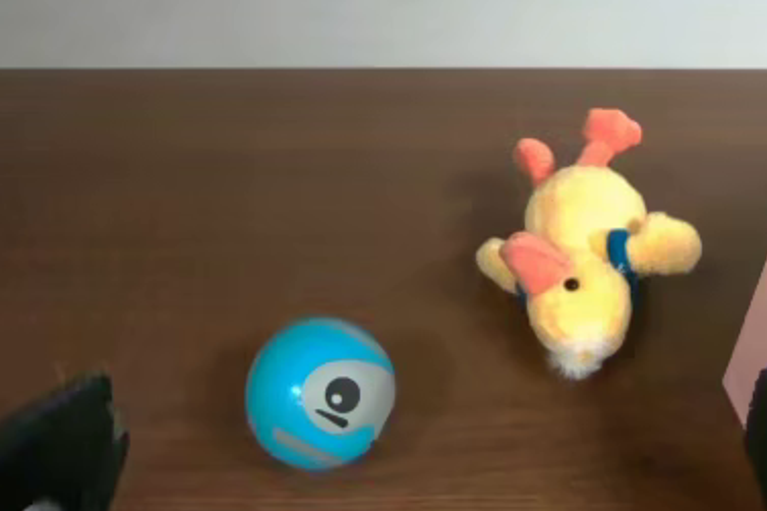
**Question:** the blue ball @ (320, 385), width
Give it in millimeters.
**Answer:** 55 mm.

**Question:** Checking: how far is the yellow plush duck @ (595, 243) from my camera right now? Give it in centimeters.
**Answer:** 32.7 cm.

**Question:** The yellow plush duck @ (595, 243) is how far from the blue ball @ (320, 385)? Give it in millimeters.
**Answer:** 154 mm.

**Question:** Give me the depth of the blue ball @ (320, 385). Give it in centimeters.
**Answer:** 24.0 cm.

